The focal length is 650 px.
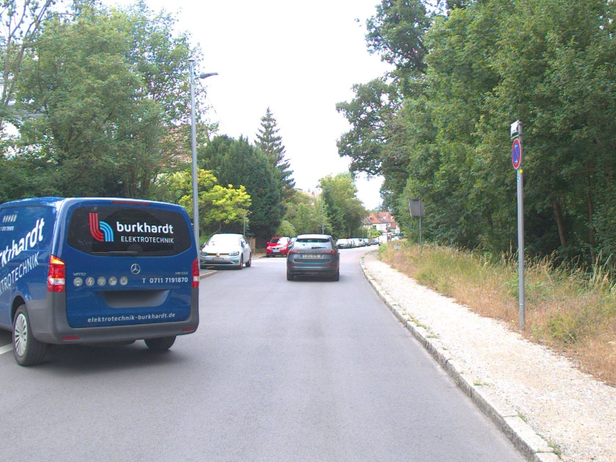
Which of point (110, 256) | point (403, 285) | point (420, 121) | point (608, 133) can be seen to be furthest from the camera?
point (420, 121)

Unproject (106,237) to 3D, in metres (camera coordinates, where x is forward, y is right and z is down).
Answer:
(7.03, -2.15, 0.07)

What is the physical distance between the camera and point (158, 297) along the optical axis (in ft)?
24.2

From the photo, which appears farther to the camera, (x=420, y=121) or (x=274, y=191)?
(x=274, y=191)

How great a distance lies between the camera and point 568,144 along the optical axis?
15.0 metres

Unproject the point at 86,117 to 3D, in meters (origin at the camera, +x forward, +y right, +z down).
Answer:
(19.45, -6.54, -3.20)

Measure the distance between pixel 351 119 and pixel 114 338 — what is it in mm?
64100

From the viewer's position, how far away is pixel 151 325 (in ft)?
23.8

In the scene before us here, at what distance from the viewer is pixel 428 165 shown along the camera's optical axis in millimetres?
27969

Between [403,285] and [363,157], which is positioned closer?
[403,285]

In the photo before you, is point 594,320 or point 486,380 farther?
point 594,320

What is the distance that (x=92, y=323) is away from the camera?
6.85 meters

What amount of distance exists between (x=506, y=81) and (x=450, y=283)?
4743 millimetres

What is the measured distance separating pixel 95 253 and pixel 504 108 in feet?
34.6

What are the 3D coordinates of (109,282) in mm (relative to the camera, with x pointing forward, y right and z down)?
(6998, -2110, 517)

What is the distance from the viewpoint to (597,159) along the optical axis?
44.4ft

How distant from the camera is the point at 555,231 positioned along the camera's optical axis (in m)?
18.4

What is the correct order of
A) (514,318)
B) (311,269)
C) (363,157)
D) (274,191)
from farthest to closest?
(363,157), (274,191), (311,269), (514,318)

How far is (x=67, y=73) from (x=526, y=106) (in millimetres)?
15580

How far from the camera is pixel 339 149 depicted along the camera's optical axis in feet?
235

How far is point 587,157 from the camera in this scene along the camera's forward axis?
13.8m

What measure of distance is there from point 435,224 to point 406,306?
83.5 feet

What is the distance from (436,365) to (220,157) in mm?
45816
